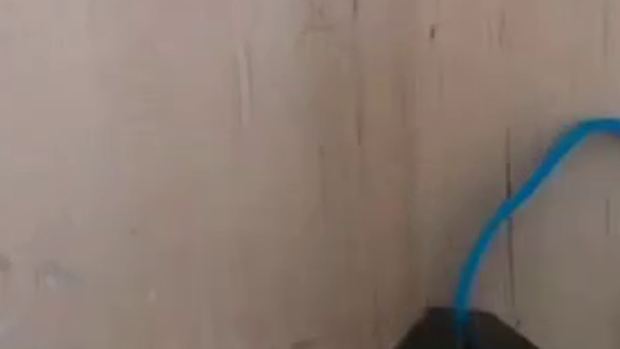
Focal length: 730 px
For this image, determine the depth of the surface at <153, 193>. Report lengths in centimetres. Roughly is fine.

10 cm

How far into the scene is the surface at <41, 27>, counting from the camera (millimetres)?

98 mm

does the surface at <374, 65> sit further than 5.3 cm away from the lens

yep

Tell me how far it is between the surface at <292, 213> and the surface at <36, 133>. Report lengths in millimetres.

34 mm

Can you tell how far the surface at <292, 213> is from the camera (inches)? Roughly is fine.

4 in

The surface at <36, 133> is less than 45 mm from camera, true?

nope

